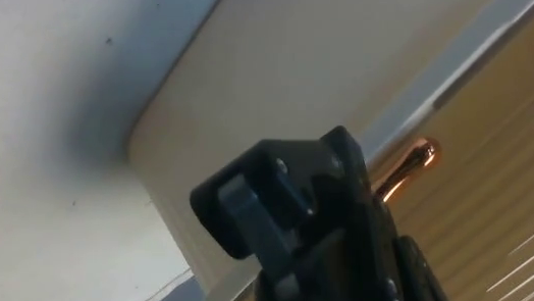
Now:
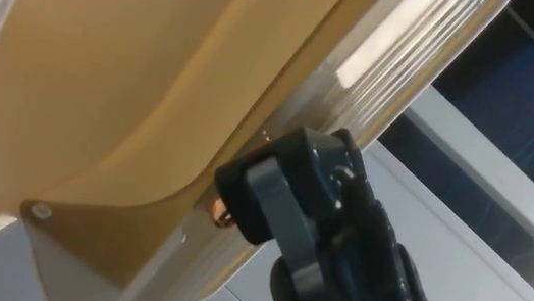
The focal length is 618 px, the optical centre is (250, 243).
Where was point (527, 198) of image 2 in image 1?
out of view
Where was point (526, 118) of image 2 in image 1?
out of view
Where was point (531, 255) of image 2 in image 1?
out of view
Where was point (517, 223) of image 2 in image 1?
out of view
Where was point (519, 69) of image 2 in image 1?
out of view
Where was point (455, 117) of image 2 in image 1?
out of view
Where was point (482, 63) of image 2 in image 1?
out of view
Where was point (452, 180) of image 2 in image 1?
out of view
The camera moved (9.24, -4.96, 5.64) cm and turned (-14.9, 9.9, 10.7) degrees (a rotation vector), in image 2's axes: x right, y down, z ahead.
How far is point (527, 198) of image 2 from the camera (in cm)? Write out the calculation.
In image 1: out of view, so can't triangulate
Depth ≈ 183.2 cm
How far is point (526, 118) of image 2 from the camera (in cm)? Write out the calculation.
In image 1: out of view, so can't triangulate
Depth ≈ 203.7 cm
